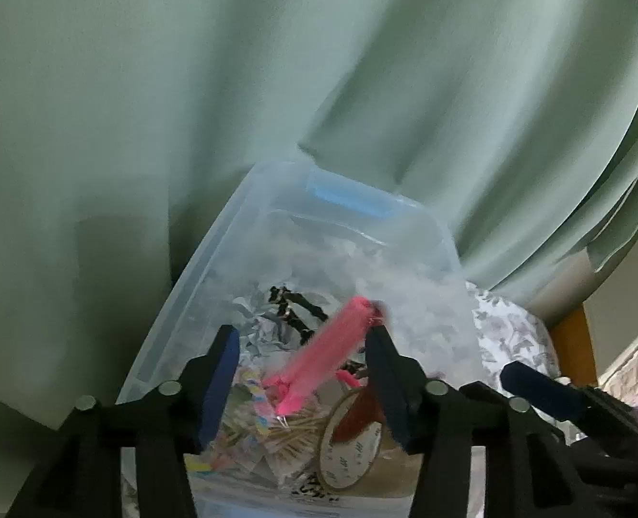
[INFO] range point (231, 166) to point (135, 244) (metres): 0.147
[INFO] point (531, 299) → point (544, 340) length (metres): 0.099
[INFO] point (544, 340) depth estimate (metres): 0.479
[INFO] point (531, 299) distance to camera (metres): 0.529
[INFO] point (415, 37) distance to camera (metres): 0.249
